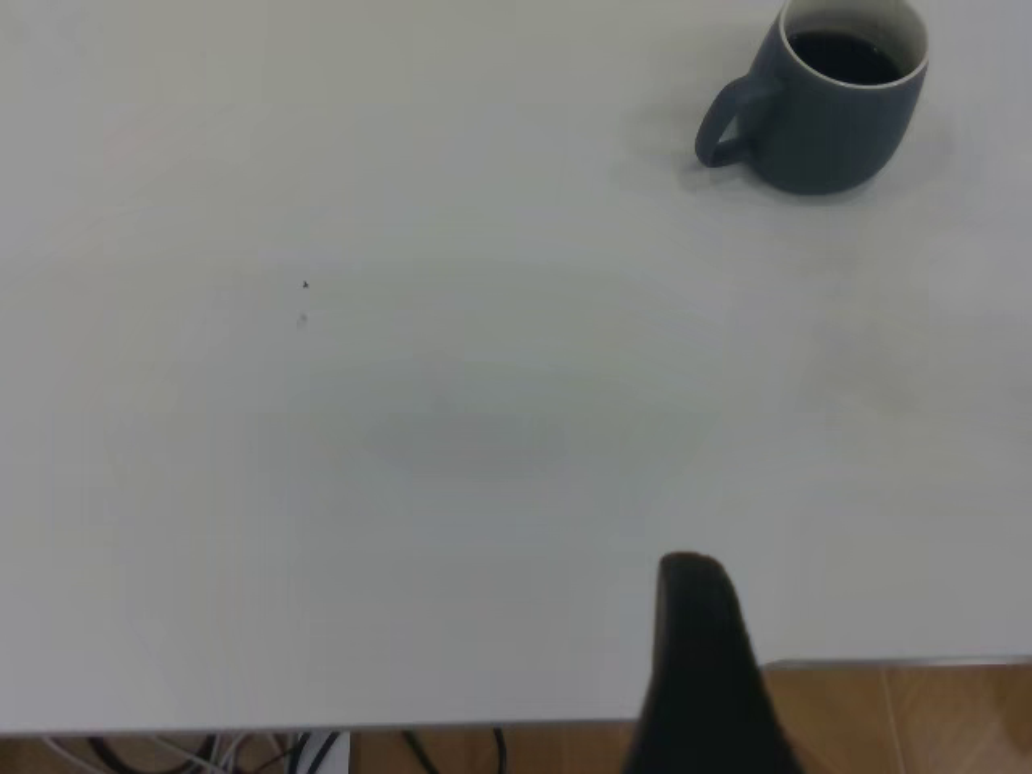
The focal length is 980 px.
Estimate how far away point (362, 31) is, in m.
0.634
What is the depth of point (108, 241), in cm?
56.6
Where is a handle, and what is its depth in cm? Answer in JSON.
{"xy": [750, 87], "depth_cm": 51.5}
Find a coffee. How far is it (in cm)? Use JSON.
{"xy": [844, 57], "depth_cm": 55.4}
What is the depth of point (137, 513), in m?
0.499
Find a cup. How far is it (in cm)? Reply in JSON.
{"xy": [823, 105], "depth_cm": 50.9}
